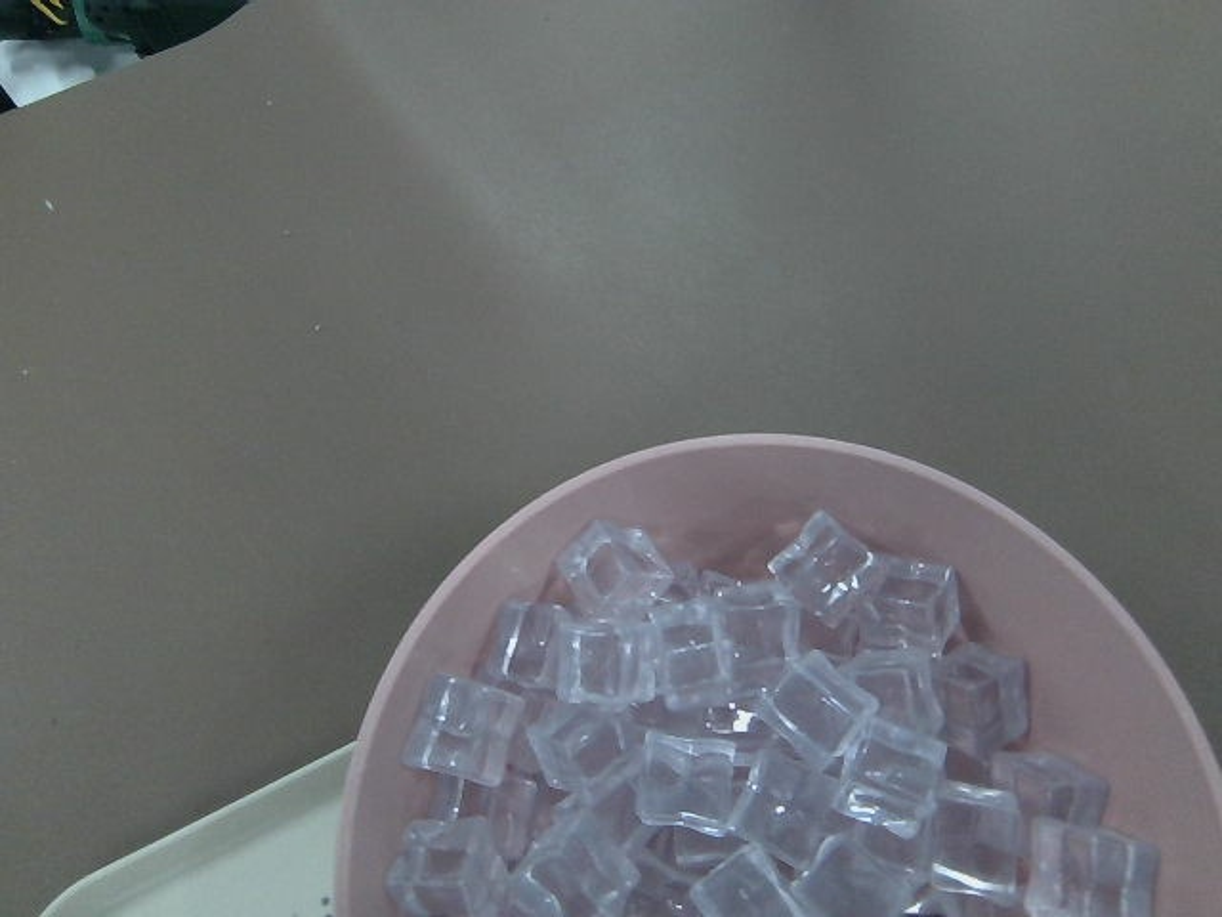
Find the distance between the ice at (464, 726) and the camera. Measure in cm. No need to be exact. 23 centimeters
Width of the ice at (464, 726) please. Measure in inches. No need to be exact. 1 inch
